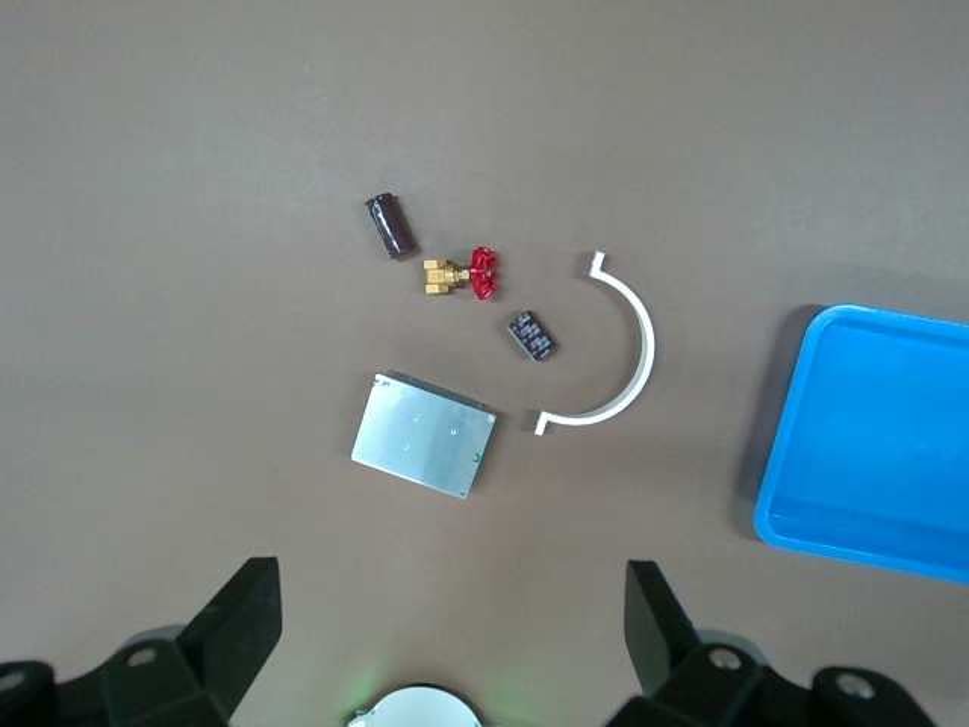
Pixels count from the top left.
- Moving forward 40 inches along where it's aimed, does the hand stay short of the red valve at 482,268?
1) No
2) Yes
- 1) No
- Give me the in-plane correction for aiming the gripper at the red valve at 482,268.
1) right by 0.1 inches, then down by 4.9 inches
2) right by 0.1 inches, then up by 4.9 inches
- 2) right by 0.1 inches, then up by 4.9 inches
